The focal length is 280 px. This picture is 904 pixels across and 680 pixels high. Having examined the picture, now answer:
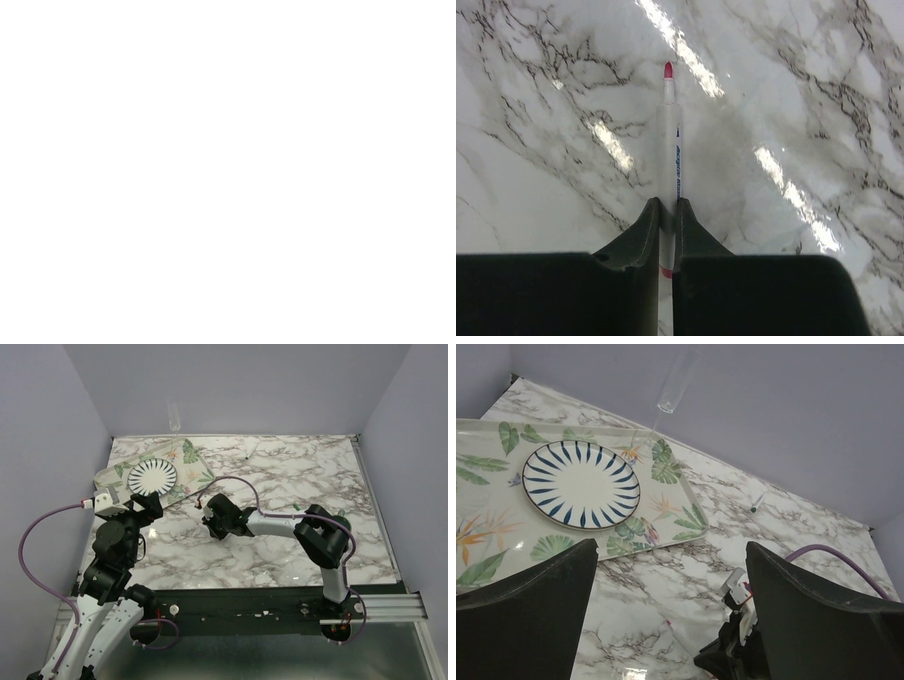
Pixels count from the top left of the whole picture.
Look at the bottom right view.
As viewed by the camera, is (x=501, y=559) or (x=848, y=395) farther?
(x=848, y=395)

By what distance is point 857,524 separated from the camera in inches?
36.00

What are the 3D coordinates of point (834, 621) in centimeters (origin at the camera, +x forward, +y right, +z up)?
(6.2, 3.5, -2.5)

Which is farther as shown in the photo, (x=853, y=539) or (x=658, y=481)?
(x=853, y=539)

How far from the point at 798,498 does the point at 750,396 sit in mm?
362

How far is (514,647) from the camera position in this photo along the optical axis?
0.255ft

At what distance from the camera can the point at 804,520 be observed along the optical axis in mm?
786

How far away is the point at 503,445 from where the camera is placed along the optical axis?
1.609ft

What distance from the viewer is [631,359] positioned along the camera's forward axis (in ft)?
1.960

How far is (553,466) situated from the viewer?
495 millimetres

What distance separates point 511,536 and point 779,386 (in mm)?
606

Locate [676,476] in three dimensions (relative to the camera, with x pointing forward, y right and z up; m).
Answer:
(0.645, -0.009, 0.084)

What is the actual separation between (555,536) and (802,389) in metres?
0.598

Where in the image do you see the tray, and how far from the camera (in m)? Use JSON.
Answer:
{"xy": [665, 508], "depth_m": 0.571}

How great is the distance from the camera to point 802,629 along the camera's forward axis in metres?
0.079

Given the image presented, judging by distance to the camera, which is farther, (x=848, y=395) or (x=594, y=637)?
(x=848, y=395)

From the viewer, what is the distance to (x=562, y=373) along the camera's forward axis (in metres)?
0.630

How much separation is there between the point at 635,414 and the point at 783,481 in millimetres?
468

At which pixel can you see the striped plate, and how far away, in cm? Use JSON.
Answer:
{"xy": [580, 483], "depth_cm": 50.1}
